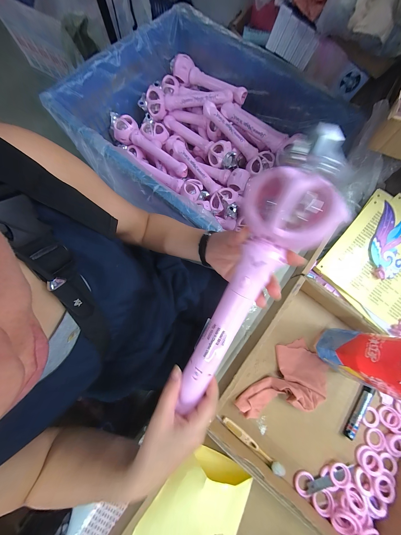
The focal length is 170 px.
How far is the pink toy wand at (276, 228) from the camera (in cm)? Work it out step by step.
Opposite edges: (337, 127), (177, 412)
True size: about 38.7 cm
Size in the image = sqrt((337 - 177)^2 + (412 - 127)^2) = 327 px
Depth = focal length * true size / size in the image = 170 * 38.7 / 327 = 20.1 cm
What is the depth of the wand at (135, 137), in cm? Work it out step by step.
Opposite edges: (116, 117), (184, 178)
True size: about 34.5 cm
Size in the image = sqrt((184 - 116)^2 + (178 - 117)^2) = 91 px
Depth = focal length * true size / size in the image = 170 * 34.5 / 91 = 64.5 cm
